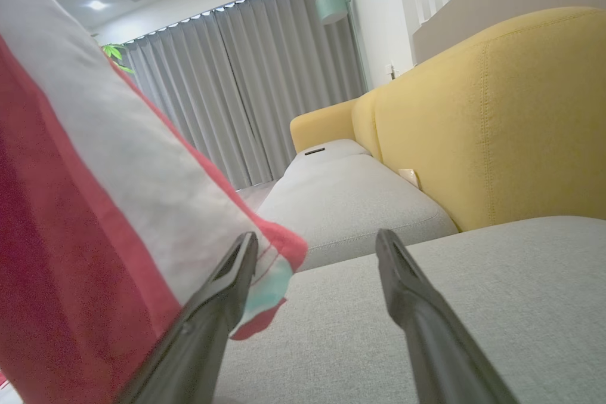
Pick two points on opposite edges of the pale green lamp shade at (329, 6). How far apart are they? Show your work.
Actual size ≈ 28.7 cm
Edge pixels: (317, 10), (346, 3)
Size in pixels = √((346 - 317)² + (10 - 3)²) = 30 px
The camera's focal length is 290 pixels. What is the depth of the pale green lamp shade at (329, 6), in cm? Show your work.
Depth = focal length · actual size / size in pixels = 290 · 28.7 / 30 = 277.4 cm
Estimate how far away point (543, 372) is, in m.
0.21
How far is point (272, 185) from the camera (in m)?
3.63
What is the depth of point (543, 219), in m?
0.46
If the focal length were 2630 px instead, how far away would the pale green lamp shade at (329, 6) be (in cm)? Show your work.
Depth = focal length · actual size / size in pixels = 2630 · 28.7 / 30 = 2516.0 cm
